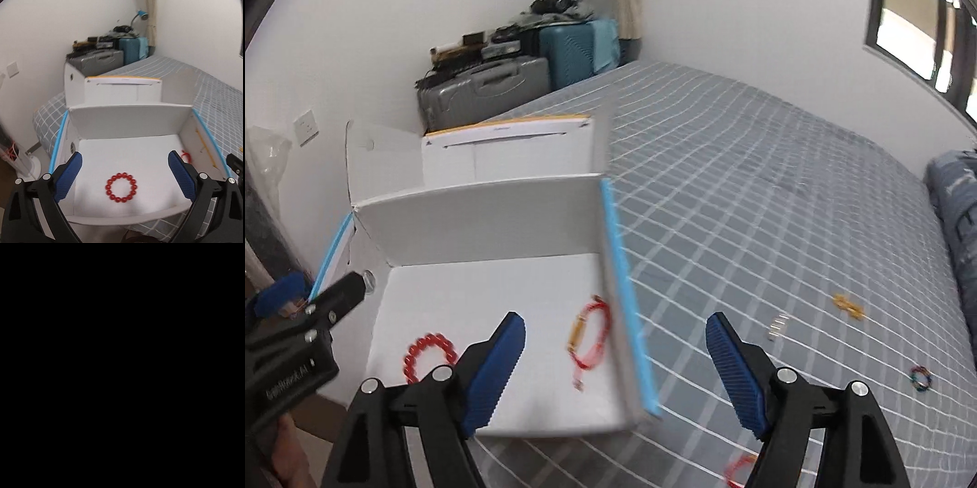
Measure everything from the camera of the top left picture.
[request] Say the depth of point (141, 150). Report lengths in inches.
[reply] 12.5
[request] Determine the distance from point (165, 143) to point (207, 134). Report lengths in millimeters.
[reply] 140
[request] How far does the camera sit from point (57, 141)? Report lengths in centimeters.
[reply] 19.0
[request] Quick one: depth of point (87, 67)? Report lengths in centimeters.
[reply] 69.8
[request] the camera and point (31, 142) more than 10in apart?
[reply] yes
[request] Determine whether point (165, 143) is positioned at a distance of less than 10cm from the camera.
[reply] no
